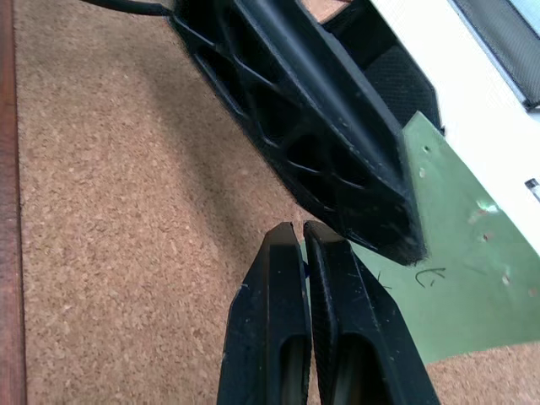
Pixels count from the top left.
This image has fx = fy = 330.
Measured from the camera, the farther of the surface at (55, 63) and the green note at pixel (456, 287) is the surface at (55, 63).
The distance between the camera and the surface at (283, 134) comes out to 7.6 centimeters.
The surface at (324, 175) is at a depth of 7.7 centimeters.
